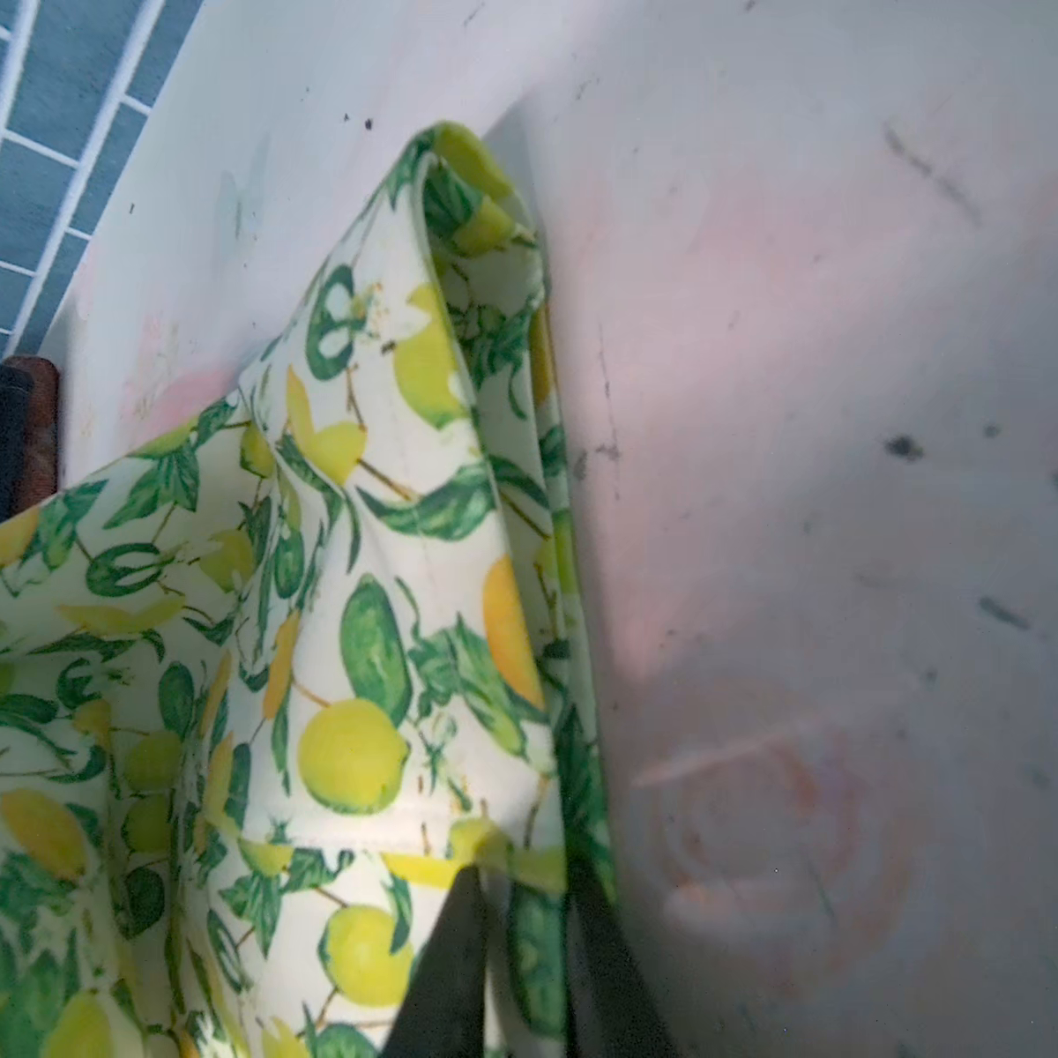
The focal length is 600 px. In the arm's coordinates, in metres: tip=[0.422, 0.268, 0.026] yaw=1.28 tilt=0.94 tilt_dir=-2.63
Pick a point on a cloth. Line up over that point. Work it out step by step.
Cloth: pixel (100, 795)
Spot straight below the gripper: (508, 889)
Gap right in the picture ≈ -0.116 m
Gap up in the picture ≈ -0.001 m
Picture right, in the arm's axes = (cos(yaw), sin(yaw)) = (cos(1.28), sin(1.28)) = (0.287, 0.958)
Picture up, in the arm's axes = (-sin(yaw), cos(yaw)) = (-0.958, 0.287)
Move = gap right * picture right + gap up * picture up = -0.116 * (0.287, 0.958) + (-0.001) * (-0.958, 0.287) = (-0.032, -0.111) m
Target = tip + move = (0.422, 0.268) + (-0.032, -0.111) = (0.390, 0.157) m
Distance to move = sqrt((-0.032)^2 + (-0.111)^2) = 0.116 m
Lined up already (within 0.02 m)? 0.116 >= 0.02, so no
